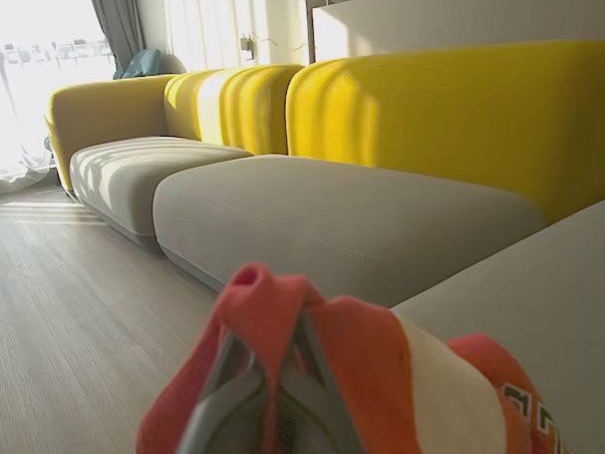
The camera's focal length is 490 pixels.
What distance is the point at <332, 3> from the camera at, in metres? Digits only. 2.296
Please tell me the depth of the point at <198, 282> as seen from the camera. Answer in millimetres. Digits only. 1697
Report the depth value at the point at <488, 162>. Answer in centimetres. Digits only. 129.8
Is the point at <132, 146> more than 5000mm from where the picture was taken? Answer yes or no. no
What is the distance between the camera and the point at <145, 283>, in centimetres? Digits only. 172.2
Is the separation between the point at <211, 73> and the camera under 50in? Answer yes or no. no
